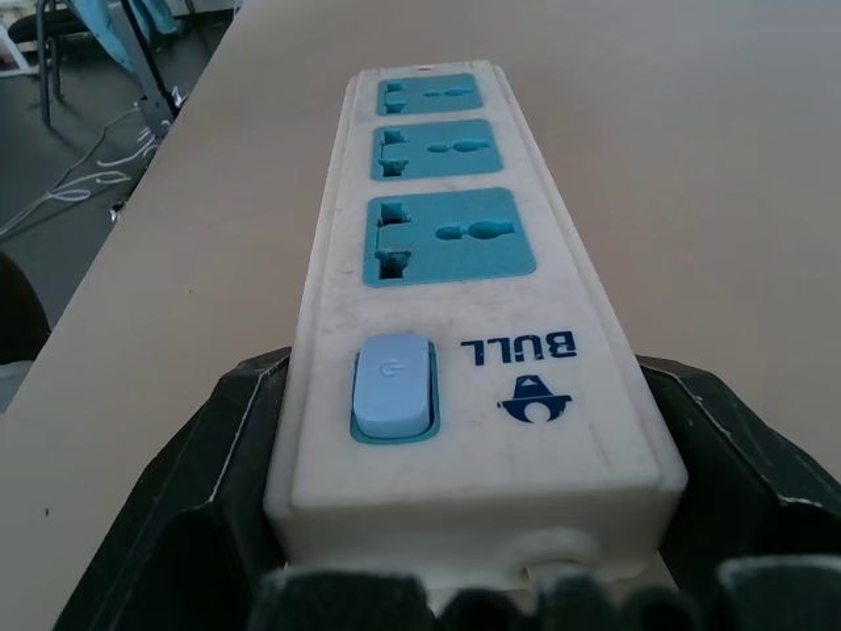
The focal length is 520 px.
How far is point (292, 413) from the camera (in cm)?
7.5
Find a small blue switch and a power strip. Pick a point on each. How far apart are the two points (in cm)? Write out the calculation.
Small blue switch: pixel (392, 410), depth ≈ 7.0 cm
Power strip: pixel (475, 437), depth ≈ 7.0 cm
Offset across the image ≈ 1.2 cm
Depth offset = 7.0 − 7.0 = 0.0 cm
Straight-line distance = √(offset across the image² + depth offset²) = √(1.2² + 0.0²) = 1.2 cm
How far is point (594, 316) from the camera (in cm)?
8.6
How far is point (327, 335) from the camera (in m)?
0.087
